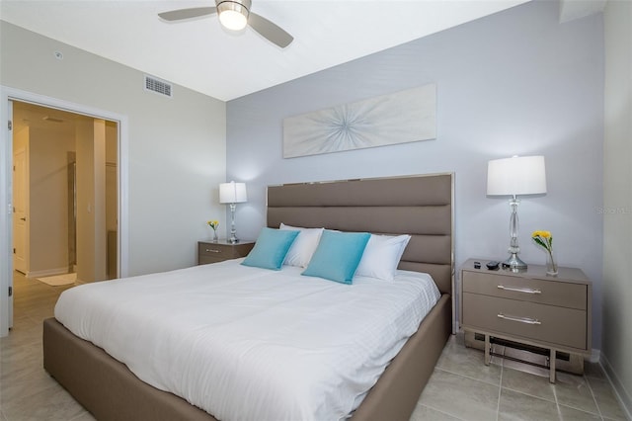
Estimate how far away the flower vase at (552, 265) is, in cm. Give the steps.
Edge pixels: (551, 252), (552, 275)
Physical size ≈ 15.6 cm
Apparent size = √((552 - 551)² + (275 - 252)²) = 23 px
Focal length ≈ 290 px
Distance from the camera = focal length × physical size / apparent size = 290 × 15.6 / 23 = 196.7 cm
